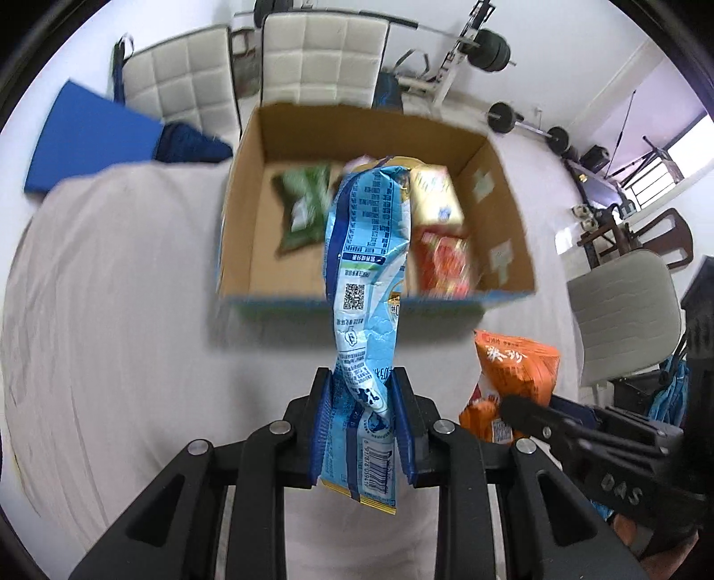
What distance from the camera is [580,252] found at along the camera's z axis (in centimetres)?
151.7

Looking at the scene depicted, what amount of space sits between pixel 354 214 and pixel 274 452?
87 millimetres

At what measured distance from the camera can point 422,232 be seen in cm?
34.0

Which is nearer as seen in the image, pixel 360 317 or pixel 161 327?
pixel 360 317

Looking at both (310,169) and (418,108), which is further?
(418,108)

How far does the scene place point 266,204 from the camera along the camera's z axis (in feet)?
1.116

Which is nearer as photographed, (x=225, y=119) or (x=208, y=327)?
(x=208, y=327)

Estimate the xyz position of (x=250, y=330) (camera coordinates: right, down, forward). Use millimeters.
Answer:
(-126, 32, 302)

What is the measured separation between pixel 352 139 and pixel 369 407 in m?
0.363

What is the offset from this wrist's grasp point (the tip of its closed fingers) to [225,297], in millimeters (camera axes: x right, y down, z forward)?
(-112, -39, 82)

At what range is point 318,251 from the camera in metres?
0.338

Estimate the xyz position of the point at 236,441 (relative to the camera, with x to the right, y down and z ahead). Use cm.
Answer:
(-13.9, 15.7, 26.2)

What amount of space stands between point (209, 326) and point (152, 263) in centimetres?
13.0

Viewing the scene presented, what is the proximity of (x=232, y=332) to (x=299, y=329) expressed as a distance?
8.1cm

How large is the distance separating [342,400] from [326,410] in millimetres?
10

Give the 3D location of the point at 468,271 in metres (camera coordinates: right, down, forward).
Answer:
(0.159, -0.047, 0.373)

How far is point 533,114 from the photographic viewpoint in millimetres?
1657

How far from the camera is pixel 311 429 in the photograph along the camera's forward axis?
0.256 feet

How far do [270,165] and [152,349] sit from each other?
30.2cm

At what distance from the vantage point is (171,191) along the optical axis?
0.322 meters

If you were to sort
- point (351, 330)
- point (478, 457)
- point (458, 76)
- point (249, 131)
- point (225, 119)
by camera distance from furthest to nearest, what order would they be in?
point (458, 76) → point (225, 119) → point (249, 131) → point (351, 330) → point (478, 457)

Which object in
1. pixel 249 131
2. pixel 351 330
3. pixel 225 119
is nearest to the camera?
pixel 351 330

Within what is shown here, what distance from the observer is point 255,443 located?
6.8 centimetres

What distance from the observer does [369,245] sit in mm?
103

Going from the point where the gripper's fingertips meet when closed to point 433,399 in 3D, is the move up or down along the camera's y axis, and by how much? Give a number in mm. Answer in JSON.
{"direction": "down", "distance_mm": 85}

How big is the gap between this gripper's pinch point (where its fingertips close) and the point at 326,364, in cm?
18.5

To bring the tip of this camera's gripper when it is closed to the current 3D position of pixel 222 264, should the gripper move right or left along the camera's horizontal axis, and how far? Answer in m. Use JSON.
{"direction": "left", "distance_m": 0.117}
